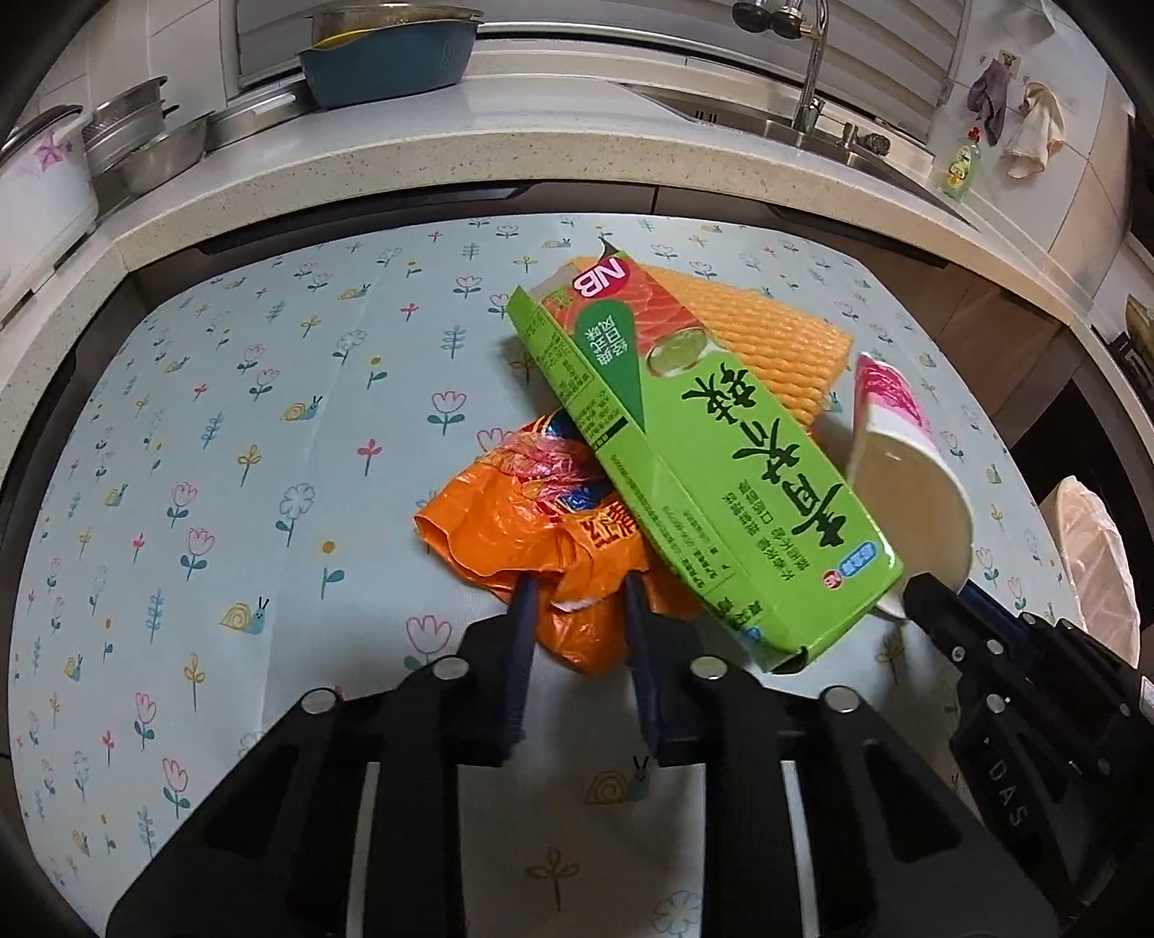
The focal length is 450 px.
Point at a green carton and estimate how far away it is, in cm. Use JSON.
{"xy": [735, 496], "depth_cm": 11.6}
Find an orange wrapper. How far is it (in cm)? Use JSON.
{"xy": [534, 506], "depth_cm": 13.6}
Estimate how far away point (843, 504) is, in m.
0.102
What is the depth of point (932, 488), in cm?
9.8
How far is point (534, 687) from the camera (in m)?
0.119
